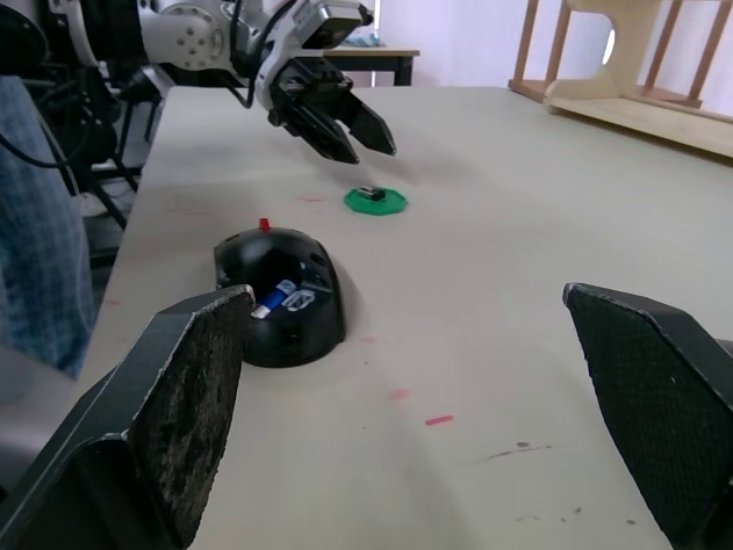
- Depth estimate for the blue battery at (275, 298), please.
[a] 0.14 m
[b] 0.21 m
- [b]
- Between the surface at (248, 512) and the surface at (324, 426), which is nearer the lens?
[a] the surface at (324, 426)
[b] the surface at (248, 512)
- [b]
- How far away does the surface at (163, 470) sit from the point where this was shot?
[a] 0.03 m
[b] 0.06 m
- [b]
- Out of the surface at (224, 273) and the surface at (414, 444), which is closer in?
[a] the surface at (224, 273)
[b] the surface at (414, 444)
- [b]
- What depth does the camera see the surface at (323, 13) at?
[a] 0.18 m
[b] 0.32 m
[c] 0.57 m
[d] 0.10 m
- [b]
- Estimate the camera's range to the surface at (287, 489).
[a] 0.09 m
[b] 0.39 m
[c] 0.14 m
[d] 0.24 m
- [c]
